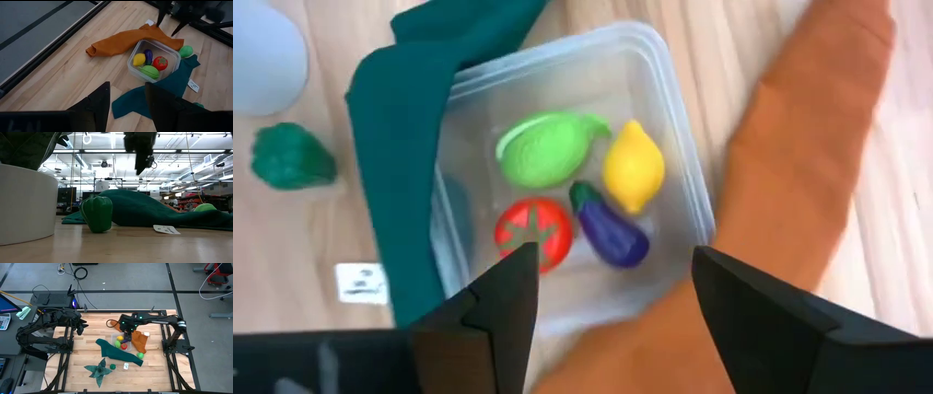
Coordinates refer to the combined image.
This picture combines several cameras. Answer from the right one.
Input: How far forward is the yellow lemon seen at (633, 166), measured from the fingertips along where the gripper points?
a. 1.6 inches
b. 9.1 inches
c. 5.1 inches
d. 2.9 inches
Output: c. 5.1 inches
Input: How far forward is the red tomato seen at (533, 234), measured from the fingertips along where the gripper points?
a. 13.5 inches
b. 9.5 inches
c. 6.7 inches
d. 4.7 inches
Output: d. 4.7 inches
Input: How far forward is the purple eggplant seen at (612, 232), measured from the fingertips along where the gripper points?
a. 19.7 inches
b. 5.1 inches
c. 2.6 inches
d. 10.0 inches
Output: b. 5.1 inches
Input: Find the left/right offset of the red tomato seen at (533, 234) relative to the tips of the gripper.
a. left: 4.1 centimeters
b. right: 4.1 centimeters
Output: a. left: 4.1 centimeters
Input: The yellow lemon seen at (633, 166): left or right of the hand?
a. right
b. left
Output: a. right
